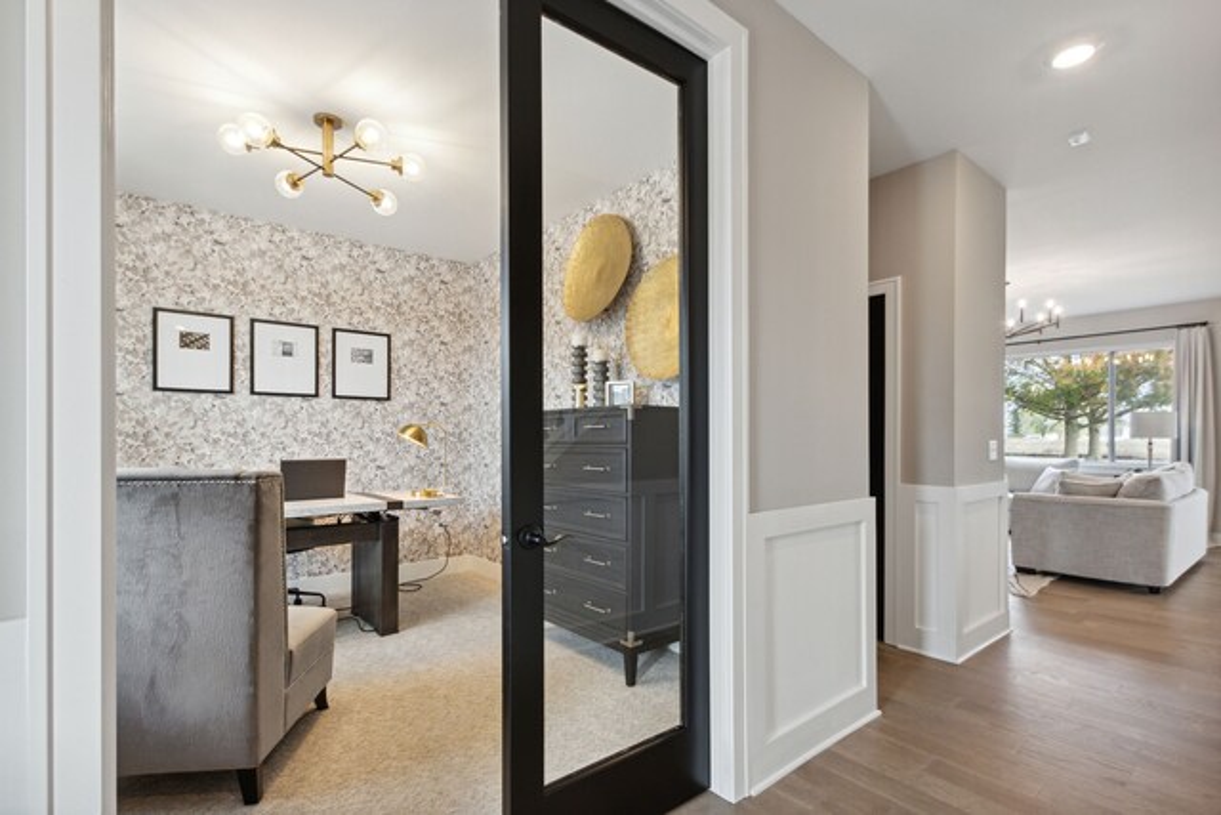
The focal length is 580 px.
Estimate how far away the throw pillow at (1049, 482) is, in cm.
558.2
